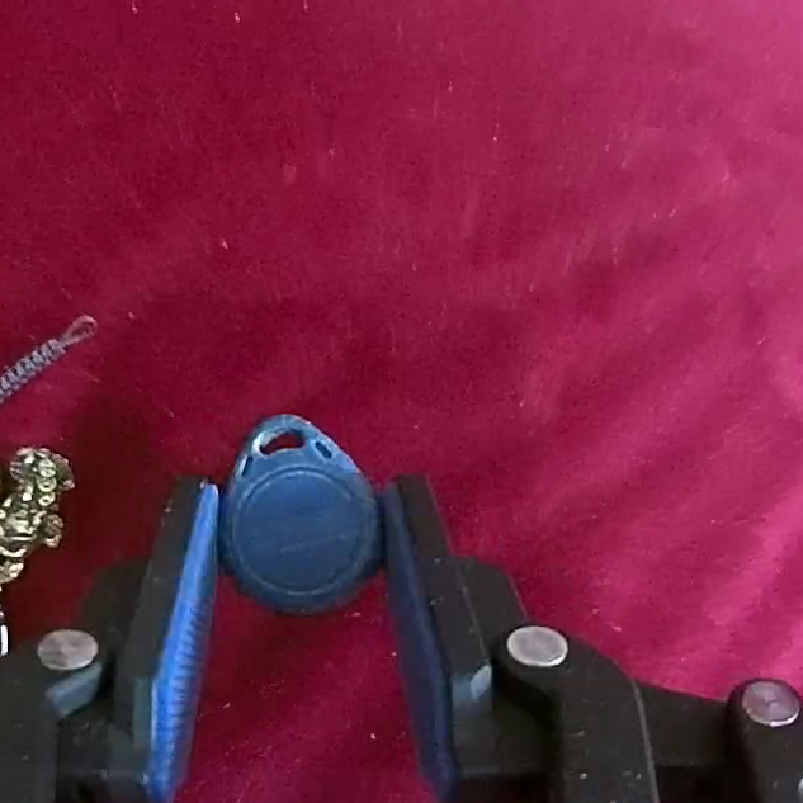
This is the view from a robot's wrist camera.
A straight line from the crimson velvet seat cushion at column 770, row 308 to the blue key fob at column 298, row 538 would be 14cm long.
